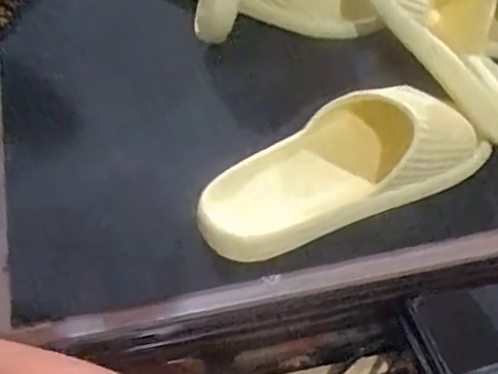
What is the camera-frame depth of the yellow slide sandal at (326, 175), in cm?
47.5
